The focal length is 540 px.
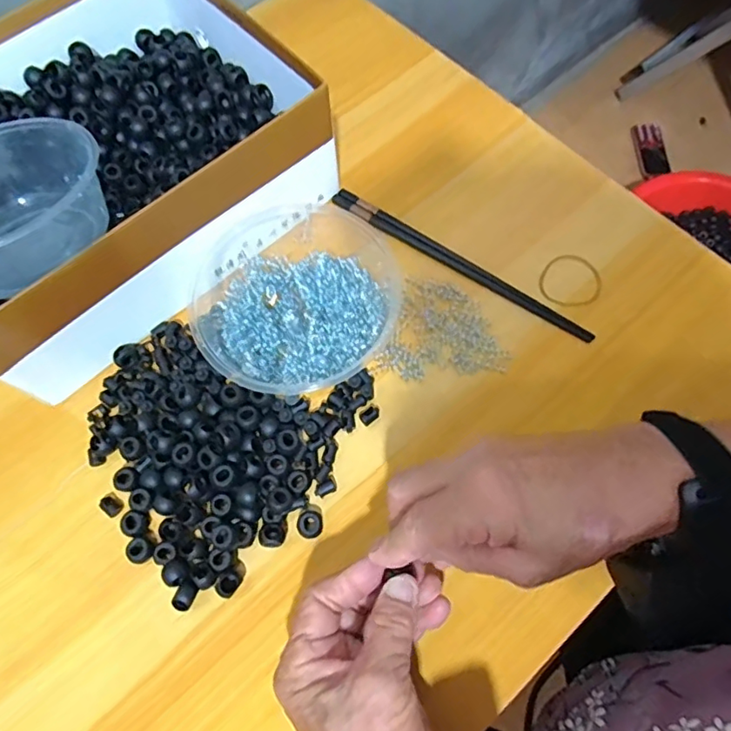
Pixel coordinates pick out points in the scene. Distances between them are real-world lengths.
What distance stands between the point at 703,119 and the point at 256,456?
127.5 centimetres

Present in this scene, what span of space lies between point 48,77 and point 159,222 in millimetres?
172

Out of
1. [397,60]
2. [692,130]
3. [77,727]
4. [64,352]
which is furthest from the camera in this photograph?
[692,130]

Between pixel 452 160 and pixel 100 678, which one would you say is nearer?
pixel 100 678

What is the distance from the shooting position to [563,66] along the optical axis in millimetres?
1189

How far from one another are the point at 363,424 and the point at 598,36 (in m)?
1.26

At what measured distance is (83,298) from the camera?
14.09 inches

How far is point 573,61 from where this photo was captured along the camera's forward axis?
121.0cm

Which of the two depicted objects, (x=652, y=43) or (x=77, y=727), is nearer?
(x=77, y=727)

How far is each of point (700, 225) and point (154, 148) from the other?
3.174 feet

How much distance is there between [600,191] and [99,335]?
0.42 metres

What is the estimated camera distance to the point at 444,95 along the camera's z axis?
1.667ft

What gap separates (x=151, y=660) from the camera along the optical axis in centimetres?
34.5

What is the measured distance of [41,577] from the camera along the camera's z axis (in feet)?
1.20

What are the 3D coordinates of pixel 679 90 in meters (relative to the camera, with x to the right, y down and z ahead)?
(0.671, -0.587, 1.148)

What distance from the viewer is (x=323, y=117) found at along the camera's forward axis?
38.8cm

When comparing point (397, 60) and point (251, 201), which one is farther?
point (397, 60)

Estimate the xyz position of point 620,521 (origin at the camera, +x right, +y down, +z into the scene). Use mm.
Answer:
(115, 71, 243)

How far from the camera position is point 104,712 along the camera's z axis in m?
0.33

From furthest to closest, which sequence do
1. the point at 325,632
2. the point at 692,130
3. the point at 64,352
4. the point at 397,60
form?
the point at 692,130
the point at 397,60
the point at 64,352
the point at 325,632

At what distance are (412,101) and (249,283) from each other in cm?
25.5

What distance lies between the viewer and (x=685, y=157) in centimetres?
120.2

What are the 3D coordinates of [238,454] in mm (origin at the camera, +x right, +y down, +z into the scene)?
(-88, 62, 372)
